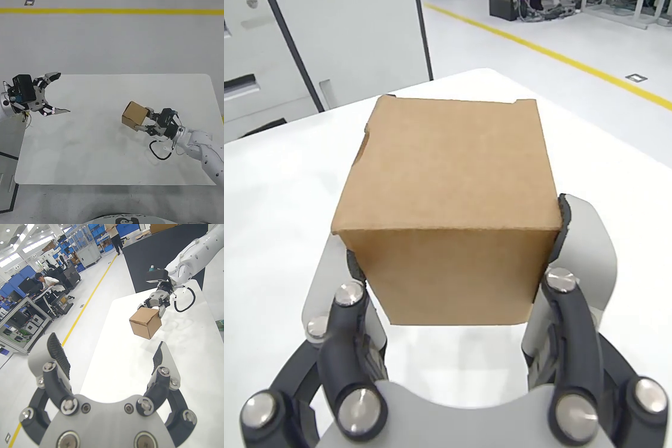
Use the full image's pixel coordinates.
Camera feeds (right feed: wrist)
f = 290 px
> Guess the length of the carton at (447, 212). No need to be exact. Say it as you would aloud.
Four inches
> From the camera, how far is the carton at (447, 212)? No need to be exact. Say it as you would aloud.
Four inches
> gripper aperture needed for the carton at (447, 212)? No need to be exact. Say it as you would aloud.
Three inches
